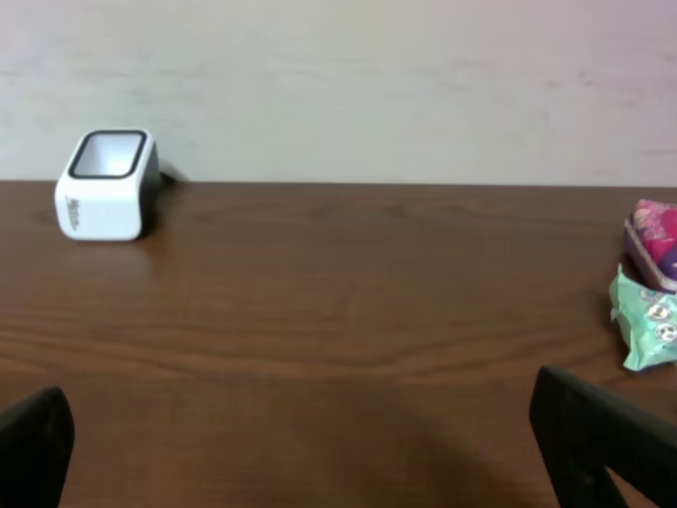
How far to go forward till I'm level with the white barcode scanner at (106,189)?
37 centimeters
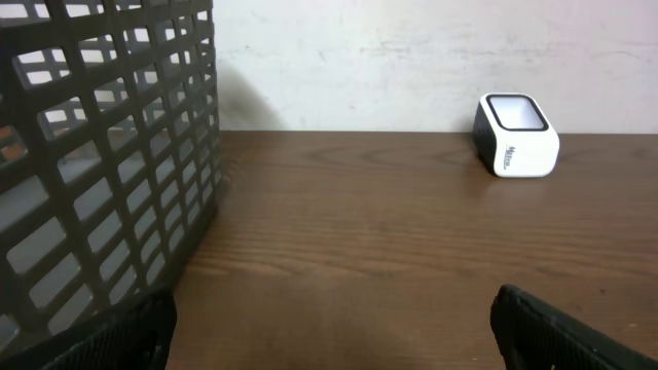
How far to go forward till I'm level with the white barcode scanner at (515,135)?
36 centimeters
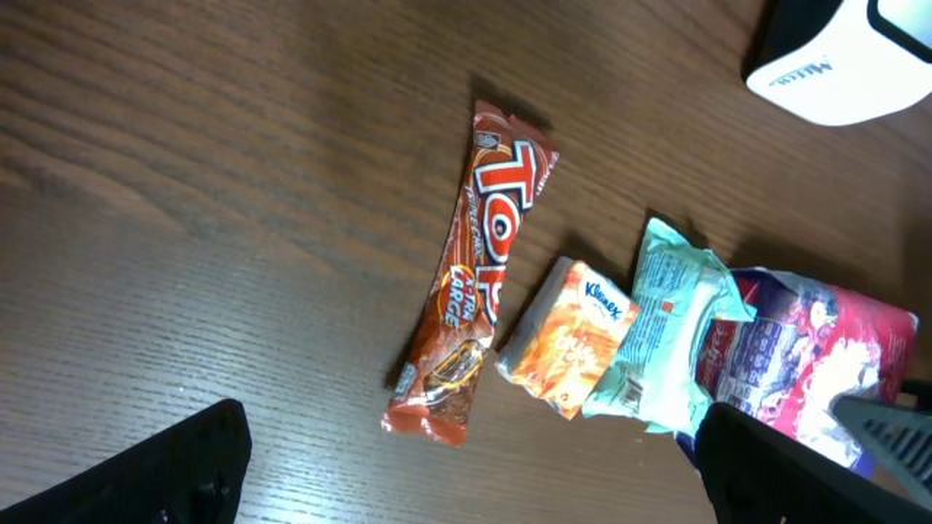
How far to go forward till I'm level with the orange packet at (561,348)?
13 centimeters
